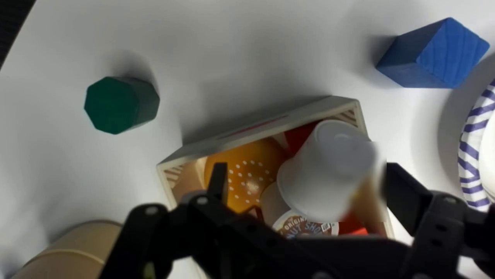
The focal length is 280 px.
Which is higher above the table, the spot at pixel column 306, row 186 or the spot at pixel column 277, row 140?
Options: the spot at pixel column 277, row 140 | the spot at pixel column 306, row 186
the spot at pixel column 306, row 186
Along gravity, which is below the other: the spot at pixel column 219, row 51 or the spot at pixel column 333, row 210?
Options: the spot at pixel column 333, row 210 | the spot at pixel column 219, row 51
the spot at pixel column 219, row 51
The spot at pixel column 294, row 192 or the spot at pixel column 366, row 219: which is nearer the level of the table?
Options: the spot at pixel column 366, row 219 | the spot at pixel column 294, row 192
the spot at pixel column 366, row 219
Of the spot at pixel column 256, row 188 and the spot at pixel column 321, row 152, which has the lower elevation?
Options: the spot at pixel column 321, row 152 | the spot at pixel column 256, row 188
the spot at pixel column 256, row 188
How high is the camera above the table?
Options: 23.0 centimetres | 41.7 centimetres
23.0 centimetres
